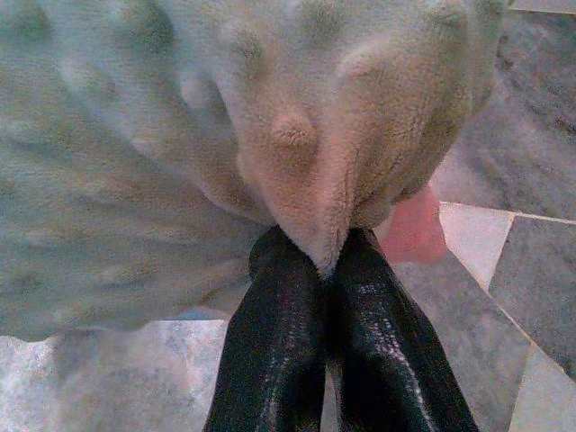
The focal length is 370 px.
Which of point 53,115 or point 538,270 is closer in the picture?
point 53,115

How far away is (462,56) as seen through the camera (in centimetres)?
7.1

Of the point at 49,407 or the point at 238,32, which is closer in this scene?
the point at 238,32

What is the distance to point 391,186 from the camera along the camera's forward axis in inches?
3.06

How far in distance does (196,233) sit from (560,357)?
491 millimetres

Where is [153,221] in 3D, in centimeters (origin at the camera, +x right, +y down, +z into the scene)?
(-3.6, 0.3, 9.7)

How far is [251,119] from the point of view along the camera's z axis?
0.228 ft

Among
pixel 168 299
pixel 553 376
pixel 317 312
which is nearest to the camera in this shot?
pixel 317 312

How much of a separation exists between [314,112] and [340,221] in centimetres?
2.1

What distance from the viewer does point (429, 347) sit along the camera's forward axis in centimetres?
5.9

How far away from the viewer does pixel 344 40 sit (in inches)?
2.69

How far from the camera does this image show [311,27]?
0.068 meters

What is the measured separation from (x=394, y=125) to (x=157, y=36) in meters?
0.049

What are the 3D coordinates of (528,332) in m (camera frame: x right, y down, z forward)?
(0.283, 0.143, 0.430)

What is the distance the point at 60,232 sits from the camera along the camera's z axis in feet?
0.309

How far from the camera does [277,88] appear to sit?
70 mm

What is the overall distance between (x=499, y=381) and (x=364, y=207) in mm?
454

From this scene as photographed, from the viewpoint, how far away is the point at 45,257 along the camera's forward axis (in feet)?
0.326

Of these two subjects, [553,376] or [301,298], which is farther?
[553,376]

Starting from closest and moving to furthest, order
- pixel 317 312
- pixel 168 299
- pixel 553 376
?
pixel 317 312
pixel 168 299
pixel 553 376

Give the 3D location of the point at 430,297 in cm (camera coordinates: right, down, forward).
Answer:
(17.4, 10.6, 44.7)

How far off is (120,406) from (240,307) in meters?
0.463

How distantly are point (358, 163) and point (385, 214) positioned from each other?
0.017 m
